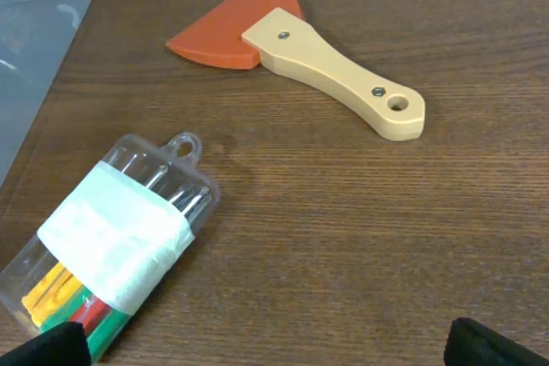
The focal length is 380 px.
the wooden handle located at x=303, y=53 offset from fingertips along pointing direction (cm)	17.5
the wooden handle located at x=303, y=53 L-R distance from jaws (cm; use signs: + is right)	+2.0
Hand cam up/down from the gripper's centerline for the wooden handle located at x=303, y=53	up
